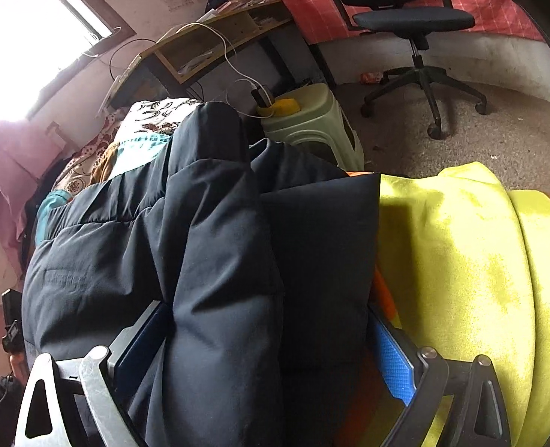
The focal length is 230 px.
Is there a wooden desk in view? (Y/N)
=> Y
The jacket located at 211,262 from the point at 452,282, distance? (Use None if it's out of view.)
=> 125mm
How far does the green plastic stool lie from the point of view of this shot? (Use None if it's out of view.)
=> 590mm
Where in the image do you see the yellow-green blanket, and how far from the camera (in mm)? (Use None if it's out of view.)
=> 462,270, 97mm
